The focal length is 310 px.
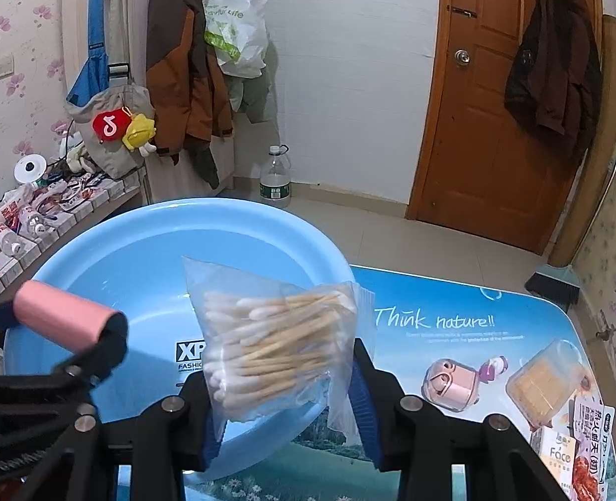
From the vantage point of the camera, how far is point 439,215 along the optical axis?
1537 mm

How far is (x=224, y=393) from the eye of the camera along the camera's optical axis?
3.14 inches

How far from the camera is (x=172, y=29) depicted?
2.224ft

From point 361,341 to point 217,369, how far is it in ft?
0.17

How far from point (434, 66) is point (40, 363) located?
155.1 cm

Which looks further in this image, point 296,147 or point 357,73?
point 296,147

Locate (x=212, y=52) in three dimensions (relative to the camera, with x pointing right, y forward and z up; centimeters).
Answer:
(-31.1, 83.7, 67.9)

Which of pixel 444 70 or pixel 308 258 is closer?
pixel 308 258

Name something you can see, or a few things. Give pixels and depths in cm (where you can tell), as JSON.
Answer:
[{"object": "small pink case", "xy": [448, 381], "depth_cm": 21.3}, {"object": "water bottle", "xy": [275, 178]}, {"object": "clear box", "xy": [543, 381]}, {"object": "cluttered tiled shelf", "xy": [40, 222], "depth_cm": 58.2}]

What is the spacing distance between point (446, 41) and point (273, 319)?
1.49 metres

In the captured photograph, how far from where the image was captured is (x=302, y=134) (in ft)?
4.93

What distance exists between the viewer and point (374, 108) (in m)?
1.33

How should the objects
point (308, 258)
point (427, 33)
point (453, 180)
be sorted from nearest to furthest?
point (308, 258)
point (427, 33)
point (453, 180)

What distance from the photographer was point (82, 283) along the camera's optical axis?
0.721 ft

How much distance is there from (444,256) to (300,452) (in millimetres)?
1352

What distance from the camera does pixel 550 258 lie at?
1354mm

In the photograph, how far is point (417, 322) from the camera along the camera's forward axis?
0.988 ft

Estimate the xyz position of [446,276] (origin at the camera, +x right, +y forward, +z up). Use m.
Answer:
(0.610, 1.244, -0.107)
